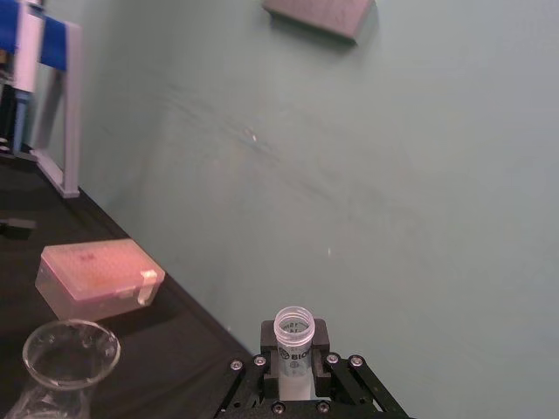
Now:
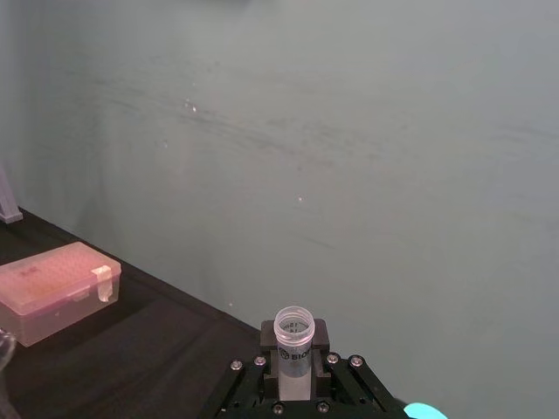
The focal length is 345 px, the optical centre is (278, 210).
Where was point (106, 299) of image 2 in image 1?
[142, 302]
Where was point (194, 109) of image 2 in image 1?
[254, 138]
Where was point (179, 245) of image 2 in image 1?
[198, 257]
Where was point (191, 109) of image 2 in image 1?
[251, 137]
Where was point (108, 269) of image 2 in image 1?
[155, 274]
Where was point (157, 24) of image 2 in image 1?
[245, 54]
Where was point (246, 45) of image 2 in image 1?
[321, 97]
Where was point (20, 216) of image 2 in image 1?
[77, 194]
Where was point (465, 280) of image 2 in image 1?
[470, 378]
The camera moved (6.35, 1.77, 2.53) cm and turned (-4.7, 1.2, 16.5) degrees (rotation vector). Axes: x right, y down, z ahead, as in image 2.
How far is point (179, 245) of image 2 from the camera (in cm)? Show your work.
Same point in image 1: (198, 257)
Lens distortion: small
With the camera's turn undone = (198, 257) rotated by (4.7, -1.2, -16.5) degrees = (204, 251)
Parallax in x = 204 − 179 = 25 px
Pixels from centre = 204 − 278 = -74 px
Depth = (focal length × move right − pixels from centre × move ahead) / parallax = (345 × 6.35 − (-74) × 2.53) / 25 = (2190.75 − (-187.22)) / 25 = 2377.97 / 25 = 95.1 cm
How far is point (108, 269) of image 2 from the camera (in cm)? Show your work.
Same point in image 1: (155, 274)
Lens distortion: small
With the camera's turn undone = (155, 274) rotated by (4.7, -1.2, -16.5) degrees = (168, 279)
Parallax in x = 168 − 108 = 60 px
Pixels from centre = 168 − 278 = -110 px
Depth = (focal length × move right − pixels from centre × move ahead) / parallax = (345 × 6.35 − (-110) × 2.53) / 60 = (2190.75 − (-278.3)) / 60 = 2469.05 / 60 = 41.2 cm
